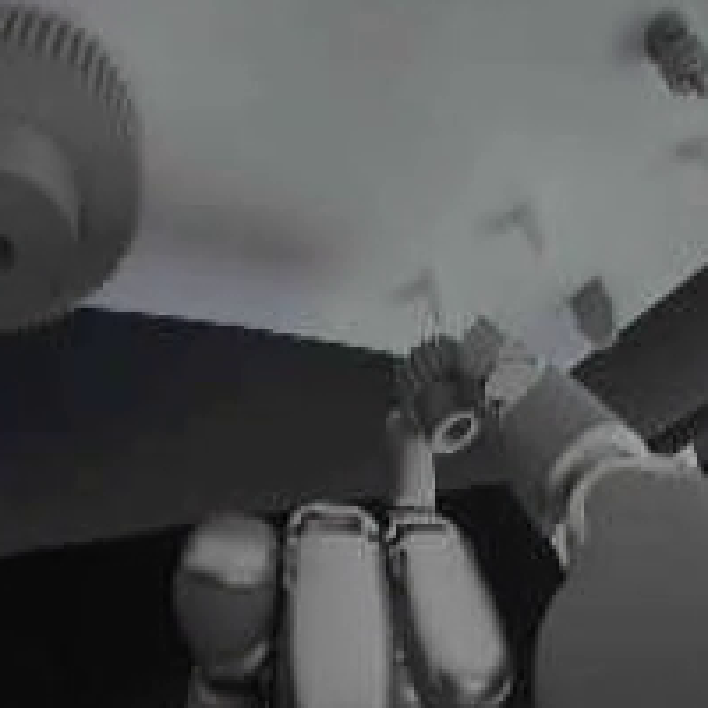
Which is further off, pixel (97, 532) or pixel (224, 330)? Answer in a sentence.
Pixel (97, 532), it's more distant.
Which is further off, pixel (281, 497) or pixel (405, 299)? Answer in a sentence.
Pixel (281, 497), it's more distant.
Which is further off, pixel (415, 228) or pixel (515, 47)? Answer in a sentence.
Pixel (415, 228), it's more distant.
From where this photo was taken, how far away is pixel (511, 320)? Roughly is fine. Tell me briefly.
Depth: 21 centimetres.
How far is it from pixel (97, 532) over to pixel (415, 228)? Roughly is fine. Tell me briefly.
~19 centimetres
